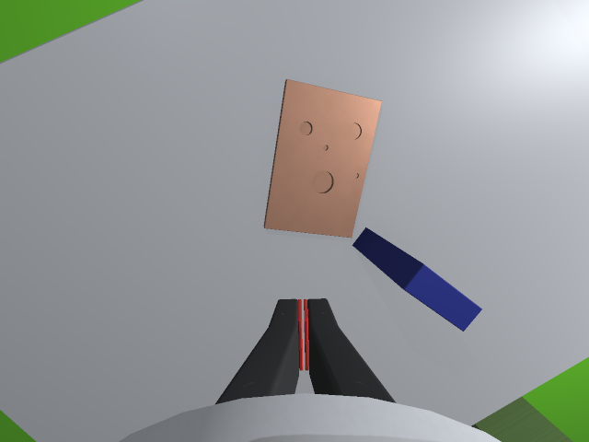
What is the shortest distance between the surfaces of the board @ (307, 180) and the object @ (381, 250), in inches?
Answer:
About 0.5 inches.
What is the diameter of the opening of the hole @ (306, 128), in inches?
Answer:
About 0.7 inches.
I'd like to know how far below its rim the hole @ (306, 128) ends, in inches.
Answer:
About 0.3 inches.
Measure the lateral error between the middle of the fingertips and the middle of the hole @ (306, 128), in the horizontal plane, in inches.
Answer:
About 4.2 inches.
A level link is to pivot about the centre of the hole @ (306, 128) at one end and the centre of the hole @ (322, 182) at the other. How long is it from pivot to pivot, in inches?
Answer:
About 2.8 inches.
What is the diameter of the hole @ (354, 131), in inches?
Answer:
About 0.8 inches.
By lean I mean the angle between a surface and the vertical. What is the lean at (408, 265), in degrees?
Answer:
About 0 deg.
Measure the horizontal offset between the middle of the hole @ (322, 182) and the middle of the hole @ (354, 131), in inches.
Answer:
About 3.0 inches.
